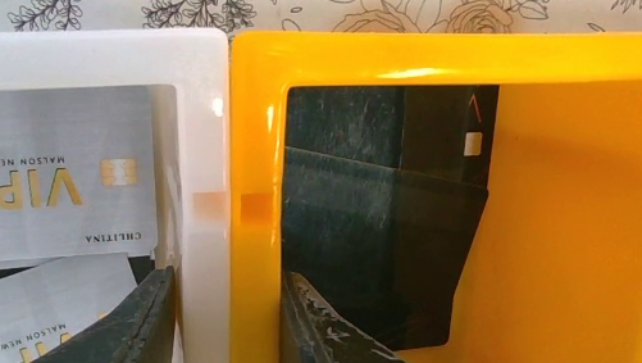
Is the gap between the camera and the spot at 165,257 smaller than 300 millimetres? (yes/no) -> yes
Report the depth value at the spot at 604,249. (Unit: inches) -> roughly 6.7 inches
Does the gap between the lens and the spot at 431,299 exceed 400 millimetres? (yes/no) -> no
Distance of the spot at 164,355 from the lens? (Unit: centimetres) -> roughly 9.5 centimetres
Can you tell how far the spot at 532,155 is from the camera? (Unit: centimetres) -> roughly 19.5 centimetres
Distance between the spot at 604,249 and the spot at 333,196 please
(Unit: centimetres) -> roughly 8.2 centimetres
